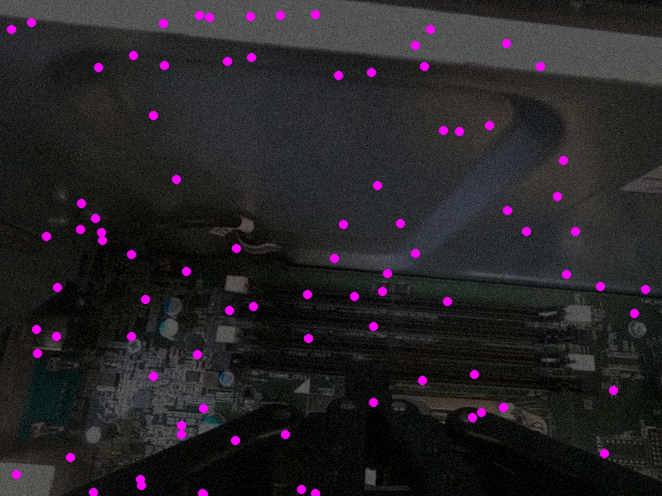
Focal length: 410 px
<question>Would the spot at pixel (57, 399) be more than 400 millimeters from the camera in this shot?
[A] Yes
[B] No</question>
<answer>[B]</answer>
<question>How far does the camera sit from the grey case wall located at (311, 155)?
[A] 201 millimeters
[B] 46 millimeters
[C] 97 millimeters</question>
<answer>[C]</answer>
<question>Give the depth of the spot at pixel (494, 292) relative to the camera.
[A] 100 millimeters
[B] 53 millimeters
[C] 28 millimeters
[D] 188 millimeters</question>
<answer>[D]</answer>
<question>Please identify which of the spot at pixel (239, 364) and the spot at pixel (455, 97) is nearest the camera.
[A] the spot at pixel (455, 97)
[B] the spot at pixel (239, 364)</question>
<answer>[A]</answer>
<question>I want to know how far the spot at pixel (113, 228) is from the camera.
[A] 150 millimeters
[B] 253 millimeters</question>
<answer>[A]</answer>
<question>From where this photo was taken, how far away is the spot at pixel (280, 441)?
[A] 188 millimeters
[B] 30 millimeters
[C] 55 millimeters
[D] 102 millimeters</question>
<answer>[D]</answer>
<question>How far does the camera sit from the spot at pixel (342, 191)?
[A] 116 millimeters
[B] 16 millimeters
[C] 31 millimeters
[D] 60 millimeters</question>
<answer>[A]</answer>
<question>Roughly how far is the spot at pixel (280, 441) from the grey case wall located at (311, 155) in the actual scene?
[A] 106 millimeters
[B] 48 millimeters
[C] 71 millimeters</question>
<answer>[C]</answer>
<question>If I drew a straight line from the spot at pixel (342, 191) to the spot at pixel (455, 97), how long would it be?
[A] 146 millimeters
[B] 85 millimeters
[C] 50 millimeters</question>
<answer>[C]</answer>
